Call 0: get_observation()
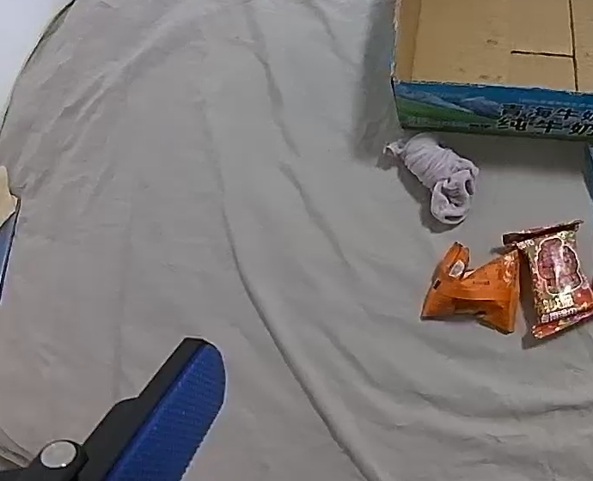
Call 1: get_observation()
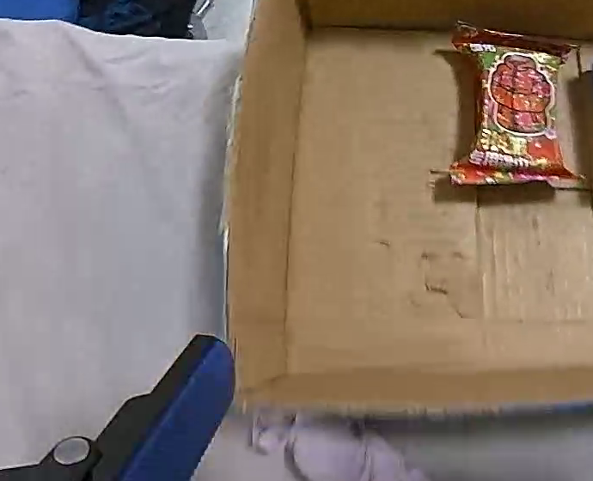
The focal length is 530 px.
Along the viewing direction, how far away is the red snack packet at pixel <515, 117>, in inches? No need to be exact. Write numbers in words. thirteen inches
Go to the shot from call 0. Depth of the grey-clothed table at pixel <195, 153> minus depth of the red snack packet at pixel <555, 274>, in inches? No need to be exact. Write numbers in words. six inches
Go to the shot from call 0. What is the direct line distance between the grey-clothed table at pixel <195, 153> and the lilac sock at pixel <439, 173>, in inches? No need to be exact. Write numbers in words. eleven inches
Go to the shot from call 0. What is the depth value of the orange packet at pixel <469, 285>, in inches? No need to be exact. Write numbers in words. eighteen inches
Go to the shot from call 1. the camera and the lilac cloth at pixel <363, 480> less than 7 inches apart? nope
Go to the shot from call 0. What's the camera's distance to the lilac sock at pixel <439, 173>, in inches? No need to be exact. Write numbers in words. twenty inches
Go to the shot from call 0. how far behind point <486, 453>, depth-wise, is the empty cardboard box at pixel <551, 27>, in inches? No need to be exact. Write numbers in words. five inches
